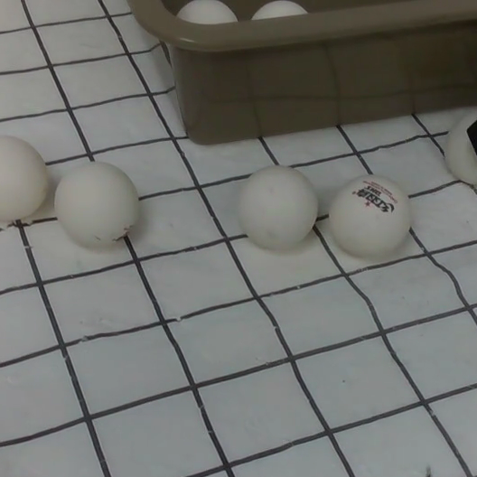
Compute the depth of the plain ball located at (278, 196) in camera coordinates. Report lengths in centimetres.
39.4 centimetres
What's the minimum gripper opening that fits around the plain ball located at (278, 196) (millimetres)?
39 millimetres
